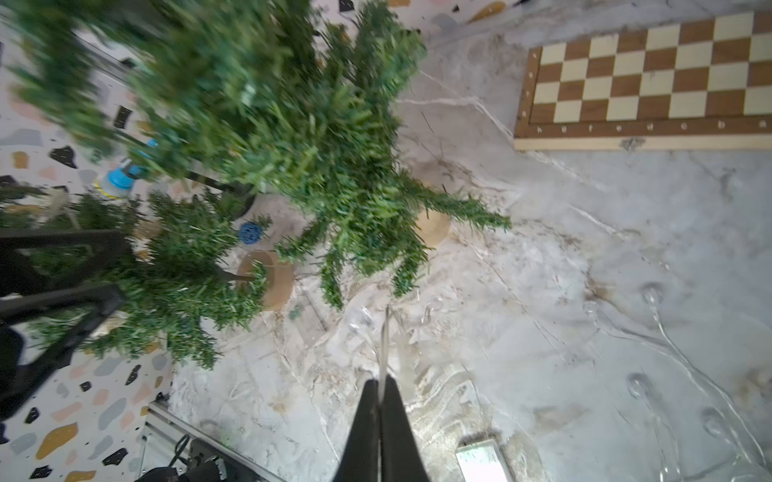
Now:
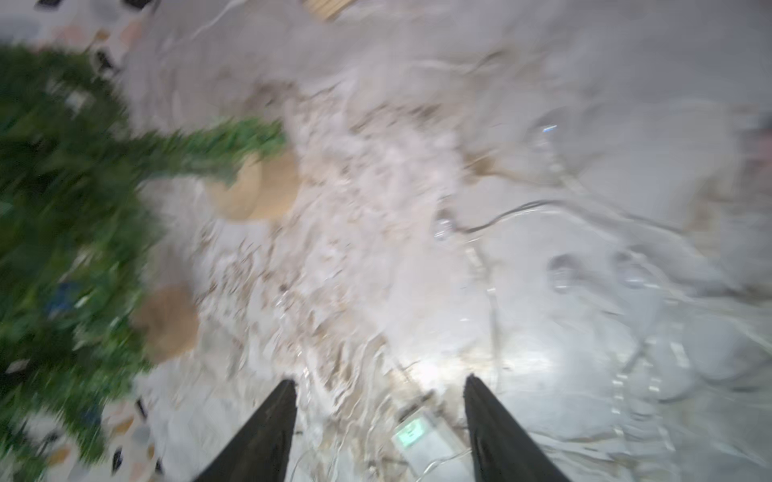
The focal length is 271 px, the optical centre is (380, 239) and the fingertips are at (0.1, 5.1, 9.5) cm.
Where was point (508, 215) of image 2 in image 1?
[608, 330]
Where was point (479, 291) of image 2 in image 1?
[569, 372]
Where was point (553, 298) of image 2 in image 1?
[626, 399]
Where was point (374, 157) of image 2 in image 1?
[517, 248]
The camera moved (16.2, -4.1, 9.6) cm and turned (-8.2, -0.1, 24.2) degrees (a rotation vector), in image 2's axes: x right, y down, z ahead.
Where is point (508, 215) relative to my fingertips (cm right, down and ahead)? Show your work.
Same point in image 1: (608, 330)
Lens distortion: small
With the camera's turn undone = (608, 330) rotated by (8.2, 0.1, -24.2) degrees = (615, 191)
Parallax in x = 615 − 508 = 107 px
Pixels from centre = 615 − 380 = 235 px
Depth = (focal length × move right − pixels from centre × move ahead) ÷ parallax = (271 × 16.2 − 235 × 9.6) ÷ 107 = (4390.2 − 2256) ÷ 107 = 2134.2 ÷ 107 = 19.9 cm
Right of the camera = (x − centre x) × depth ÷ focal length = (508 − 380) × 19.9 ÷ 271 = 9.4 cm
Down from the camera = (y − centre y) × depth ÷ focal length = (215 − 239) × 19.9 ÷ 271 = -1.8 cm
From the fingertips = (right, down, depth) − fingertips = (9.4, -1.8, 19.9) − (0.1, 5.1, 9.5) = (9.3, -6.9, 10.4) cm
Would the fingertips close on that exact spot? no
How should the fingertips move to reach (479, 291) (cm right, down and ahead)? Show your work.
Same point in image 1: (569, 372)
Lens distortion: small
With the camera's turn undone = (569, 372) rotated by (8.2, 0.1, -24.2) degrees = (592, 244)
Parallax in x = 592 − 479 = 113 px
Pixels from centre = 592 − 380 = 212 px
Depth = (focal length × move right − pixels from centre × move ahead) ÷ parallax = (271 × 16.2 − 212 × 9.6) ÷ 113 = (4390.2 − 2035.2) ÷ 113 = 2355 ÷ 113 = 20.8 cm
Right of the camera ≈ 7.6 cm
Down from the camera ≈ 3.7 cm
From the fingertips = (right, down, depth) − fingertips = (7.6, 3.7, 20.8) − (0.1, 5.1, 9.5) = (7.5, -1.4, 11.3) cm
Would the fingertips close on that exact spot? no
